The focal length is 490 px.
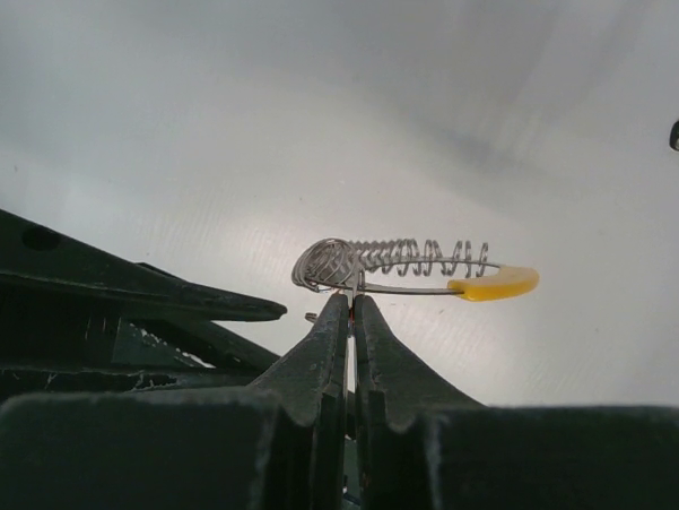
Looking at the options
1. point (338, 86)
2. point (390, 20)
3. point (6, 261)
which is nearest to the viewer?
point (6, 261)

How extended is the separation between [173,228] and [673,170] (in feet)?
1.216

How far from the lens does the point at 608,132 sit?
0.303 metres

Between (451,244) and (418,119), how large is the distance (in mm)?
92

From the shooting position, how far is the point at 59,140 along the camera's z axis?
416 millimetres

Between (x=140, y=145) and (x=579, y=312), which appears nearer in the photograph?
(x=579, y=312)

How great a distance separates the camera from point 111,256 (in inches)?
6.25

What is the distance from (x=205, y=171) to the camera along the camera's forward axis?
0.388 metres

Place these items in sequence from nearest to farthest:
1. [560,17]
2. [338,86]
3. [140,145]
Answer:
1. [560,17]
2. [338,86]
3. [140,145]

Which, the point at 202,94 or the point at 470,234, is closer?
the point at 470,234

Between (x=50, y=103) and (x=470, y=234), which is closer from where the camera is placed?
(x=470, y=234)

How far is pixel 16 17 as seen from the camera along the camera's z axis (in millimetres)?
394

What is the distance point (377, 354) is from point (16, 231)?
4.65 inches

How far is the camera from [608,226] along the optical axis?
0.319 metres

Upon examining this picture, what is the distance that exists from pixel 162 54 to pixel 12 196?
8.04 inches

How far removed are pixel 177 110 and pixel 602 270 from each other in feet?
1.099

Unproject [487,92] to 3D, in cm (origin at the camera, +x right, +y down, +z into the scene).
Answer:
(9.8, -10.8, 31.6)

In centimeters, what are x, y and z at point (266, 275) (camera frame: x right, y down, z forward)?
(-5.9, 1.7, 40.0)

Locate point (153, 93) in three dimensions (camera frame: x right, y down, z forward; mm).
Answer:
(-145, -126, 381)

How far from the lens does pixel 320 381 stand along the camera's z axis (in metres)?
0.083

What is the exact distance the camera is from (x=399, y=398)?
2.97 inches

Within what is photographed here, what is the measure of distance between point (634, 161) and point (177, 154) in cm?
33.1

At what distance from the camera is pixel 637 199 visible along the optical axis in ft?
1.016
